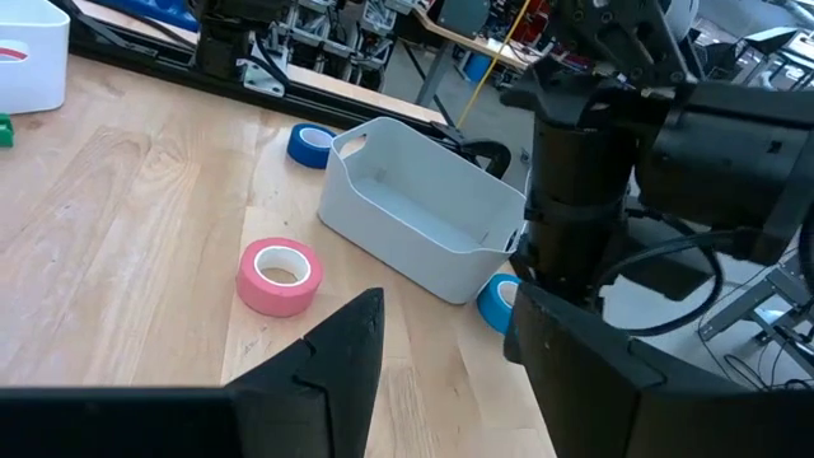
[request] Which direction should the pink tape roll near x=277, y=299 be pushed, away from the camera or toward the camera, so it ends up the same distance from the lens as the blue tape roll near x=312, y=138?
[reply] Away from the camera
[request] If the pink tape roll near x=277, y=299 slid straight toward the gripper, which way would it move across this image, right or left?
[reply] Right
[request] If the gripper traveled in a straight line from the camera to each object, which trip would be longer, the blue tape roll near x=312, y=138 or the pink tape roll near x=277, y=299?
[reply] The blue tape roll
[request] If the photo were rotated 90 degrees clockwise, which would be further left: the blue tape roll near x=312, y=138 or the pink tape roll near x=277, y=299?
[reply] The pink tape roll
